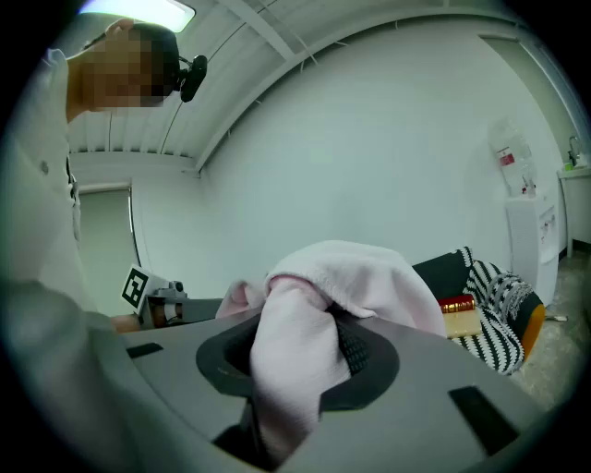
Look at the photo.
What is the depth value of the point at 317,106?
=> 1.00 meters.
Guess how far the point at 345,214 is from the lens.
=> 1.04 meters.
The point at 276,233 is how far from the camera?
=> 1.38 meters.
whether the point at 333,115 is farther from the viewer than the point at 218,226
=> No.
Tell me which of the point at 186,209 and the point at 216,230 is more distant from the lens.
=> The point at 216,230.
